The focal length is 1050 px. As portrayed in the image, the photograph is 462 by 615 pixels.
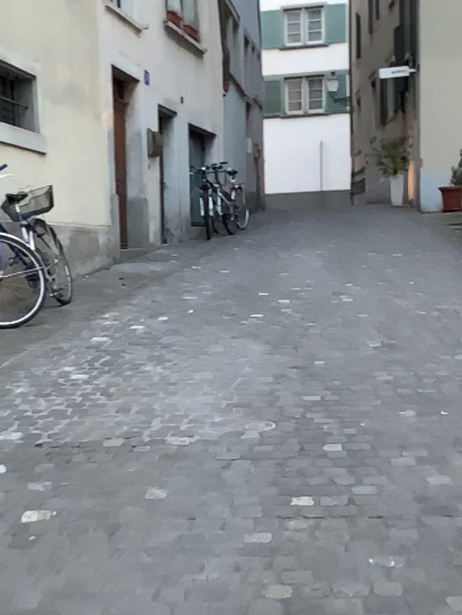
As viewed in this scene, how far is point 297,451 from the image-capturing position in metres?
4.06

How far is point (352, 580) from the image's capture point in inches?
114

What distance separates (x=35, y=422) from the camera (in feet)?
15.1

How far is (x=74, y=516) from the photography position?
3452 mm

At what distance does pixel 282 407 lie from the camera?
4.69m

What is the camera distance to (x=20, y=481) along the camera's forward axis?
150 inches

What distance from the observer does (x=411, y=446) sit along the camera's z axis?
408cm
